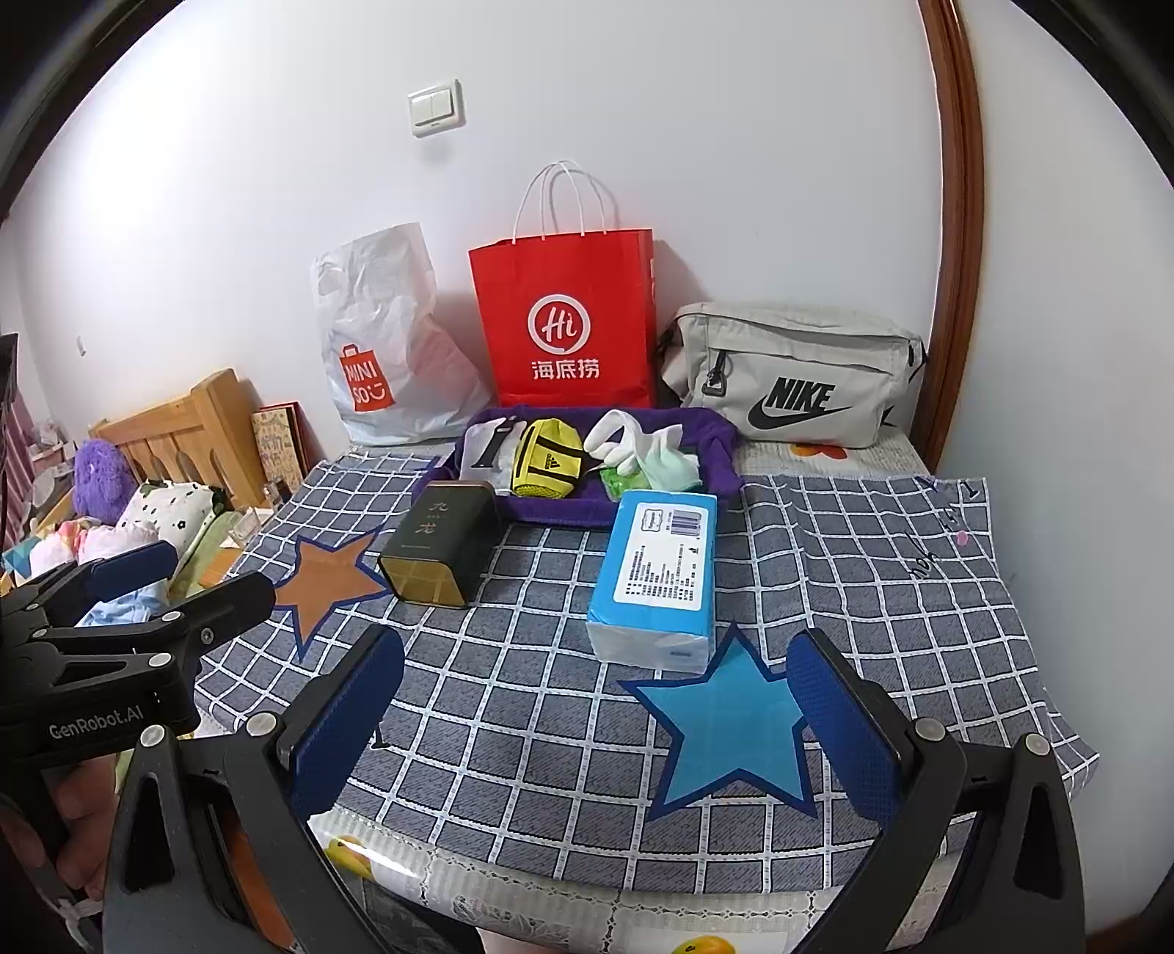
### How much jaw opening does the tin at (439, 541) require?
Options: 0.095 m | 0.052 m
0.095 m

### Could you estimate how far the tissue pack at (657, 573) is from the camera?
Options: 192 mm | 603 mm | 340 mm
340 mm

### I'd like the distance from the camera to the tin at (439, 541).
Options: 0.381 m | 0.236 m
0.381 m

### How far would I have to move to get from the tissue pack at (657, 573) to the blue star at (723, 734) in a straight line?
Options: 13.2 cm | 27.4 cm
13.2 cm

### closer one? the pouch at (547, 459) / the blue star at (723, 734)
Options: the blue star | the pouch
the blue star

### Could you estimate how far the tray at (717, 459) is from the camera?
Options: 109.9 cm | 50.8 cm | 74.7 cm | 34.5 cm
50.8 cm

